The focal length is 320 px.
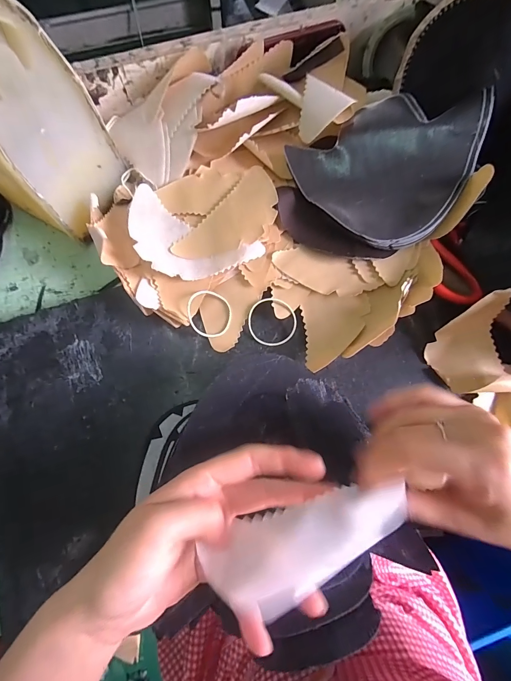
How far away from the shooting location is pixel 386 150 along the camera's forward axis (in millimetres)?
347

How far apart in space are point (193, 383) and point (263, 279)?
0.434 ft

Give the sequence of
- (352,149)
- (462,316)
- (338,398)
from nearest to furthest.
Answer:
(338,398) → (462,316) → (352,149)

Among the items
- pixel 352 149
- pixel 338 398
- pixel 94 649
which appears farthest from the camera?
pixel 352 149

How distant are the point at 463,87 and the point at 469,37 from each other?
0.126ft

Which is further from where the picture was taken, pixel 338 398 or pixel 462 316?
pixel 462 316

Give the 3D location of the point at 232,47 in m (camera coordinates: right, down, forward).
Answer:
(-0.026, -0.340, 0.369)

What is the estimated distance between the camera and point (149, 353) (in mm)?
337

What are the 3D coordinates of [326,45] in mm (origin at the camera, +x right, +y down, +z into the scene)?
(77, -322, 347)

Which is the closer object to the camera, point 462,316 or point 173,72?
point 462,316

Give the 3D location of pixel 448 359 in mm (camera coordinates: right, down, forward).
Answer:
(200, 19, 331)

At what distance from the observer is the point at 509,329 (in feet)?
1.028

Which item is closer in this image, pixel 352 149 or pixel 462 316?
pixel 462 316

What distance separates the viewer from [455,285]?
34.8cm

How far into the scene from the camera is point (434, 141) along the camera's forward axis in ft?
1.086

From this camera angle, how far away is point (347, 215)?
35.2 centimetres

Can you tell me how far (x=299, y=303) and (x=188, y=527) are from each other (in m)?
0.239

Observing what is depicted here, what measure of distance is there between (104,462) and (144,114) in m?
0.395

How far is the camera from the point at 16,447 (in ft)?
1.017

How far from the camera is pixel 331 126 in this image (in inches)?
14.41

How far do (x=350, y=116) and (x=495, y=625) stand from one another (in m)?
1.309

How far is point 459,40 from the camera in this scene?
303 millimetres

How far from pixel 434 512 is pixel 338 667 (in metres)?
0.170
